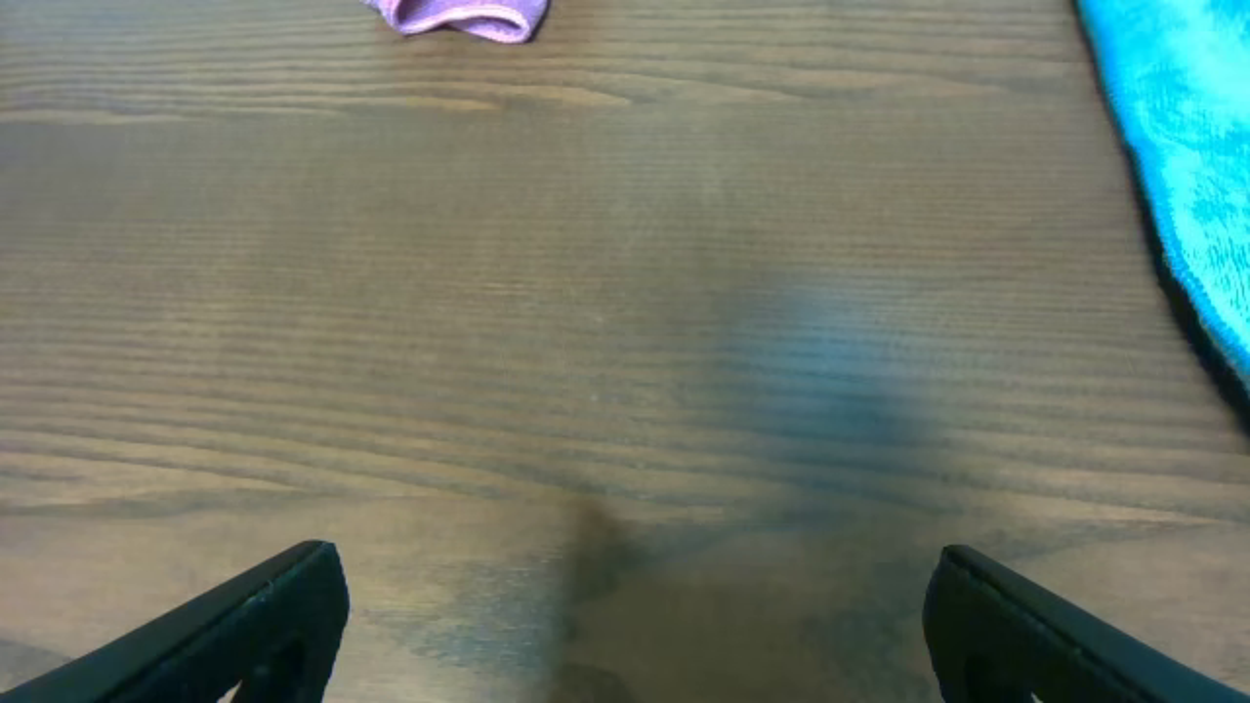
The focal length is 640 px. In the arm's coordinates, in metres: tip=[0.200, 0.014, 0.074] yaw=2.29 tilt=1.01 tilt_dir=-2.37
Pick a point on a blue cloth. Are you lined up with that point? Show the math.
Blue cloth: at (1168, 41)
Spot straight below the gripper: (653, 647)
Offset right in the image ≈ 0.216 m
Offset up in the image ≈ 0.224 m
Image right, in the arm's axes = (cos(yaw), sin(yaw)) = (cos(2.29), sin(2.29)) = (-0.659, 0.752)
Image up, in the arm's axes = (-sin(yaw), cos(yaw)) = (-0.752, -0.659)
Move = offset right * image right + offset up * image up = 0.216 * (-0.659, 0.752) + 0.224 * (-0.752, -0.659) = (-0.311, 0.015) m
Target = tip + move = (0.200, 0.014) + (-0.311, 0.015) = (-0.111, 0.029) m
Length of the move = sqrt((-0.311)^2 + 0.015^2) = 0.311 m
Lined up (within 0.02 m)? 0.311 >= 0.02, so no
